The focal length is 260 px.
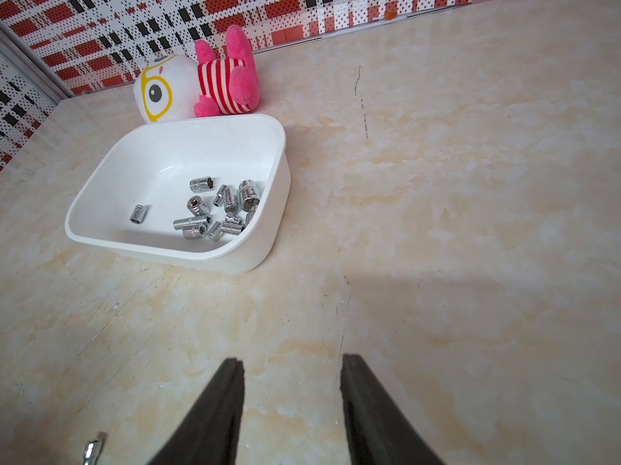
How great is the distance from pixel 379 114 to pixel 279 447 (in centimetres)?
34.3

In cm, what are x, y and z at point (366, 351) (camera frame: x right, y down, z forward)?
(4.3, 8.8, 21.3)

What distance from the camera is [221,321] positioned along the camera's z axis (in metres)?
0.247

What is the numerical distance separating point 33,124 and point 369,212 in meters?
0.867

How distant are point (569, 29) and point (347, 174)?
32.7 centimetres

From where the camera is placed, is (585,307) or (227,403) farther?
(585,307)

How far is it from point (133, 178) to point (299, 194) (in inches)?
9.43

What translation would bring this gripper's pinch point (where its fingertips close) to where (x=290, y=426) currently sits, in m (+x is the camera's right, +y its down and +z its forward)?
(-0.007, 0.087, 0.101)

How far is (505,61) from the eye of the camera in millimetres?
343

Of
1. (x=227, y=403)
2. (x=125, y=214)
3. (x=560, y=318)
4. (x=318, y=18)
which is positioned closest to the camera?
(x=227, y=403)

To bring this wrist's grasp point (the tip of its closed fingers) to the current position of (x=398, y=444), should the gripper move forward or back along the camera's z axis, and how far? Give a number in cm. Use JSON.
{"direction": "back", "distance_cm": 3.5}

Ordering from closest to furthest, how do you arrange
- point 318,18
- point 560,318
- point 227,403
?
point 227,403 → point 560,318 → point 318,18

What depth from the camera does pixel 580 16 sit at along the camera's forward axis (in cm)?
35.7

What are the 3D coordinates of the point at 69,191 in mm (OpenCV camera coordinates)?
(-417, -67, 414)

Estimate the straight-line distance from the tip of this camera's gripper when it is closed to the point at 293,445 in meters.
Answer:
0.135

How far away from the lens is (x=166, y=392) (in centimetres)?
22.4

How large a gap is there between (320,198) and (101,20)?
644mm

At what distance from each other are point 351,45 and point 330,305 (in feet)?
1.346

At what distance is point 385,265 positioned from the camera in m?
0.244

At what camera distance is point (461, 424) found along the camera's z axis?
18.2cm

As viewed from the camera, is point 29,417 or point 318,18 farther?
point 318,18

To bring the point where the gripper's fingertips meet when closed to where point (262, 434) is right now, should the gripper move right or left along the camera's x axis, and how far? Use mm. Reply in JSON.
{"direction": "left", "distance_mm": 29}

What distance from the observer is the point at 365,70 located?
0.398 metres

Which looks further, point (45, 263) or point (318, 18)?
point (318, 18)

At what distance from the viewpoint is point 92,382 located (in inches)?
9.49

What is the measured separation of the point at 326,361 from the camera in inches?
8.42

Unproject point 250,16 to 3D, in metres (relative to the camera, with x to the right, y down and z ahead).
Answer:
(-0.122, -0.402, 0.505)
